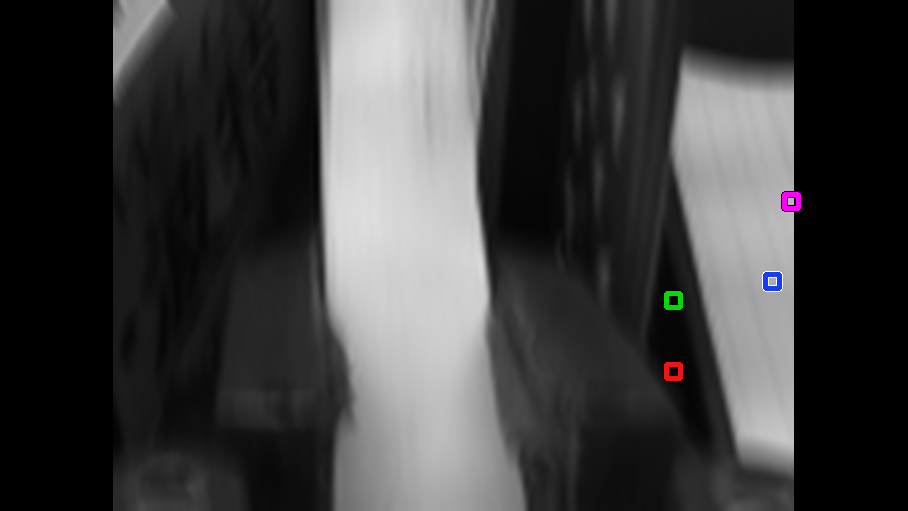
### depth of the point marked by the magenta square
12.7 cm

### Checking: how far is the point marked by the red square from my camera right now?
11.3 cm

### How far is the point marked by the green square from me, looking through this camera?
11.6 cm

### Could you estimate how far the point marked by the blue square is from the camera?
11.7 cm

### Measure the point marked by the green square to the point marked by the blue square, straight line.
1.1 cm

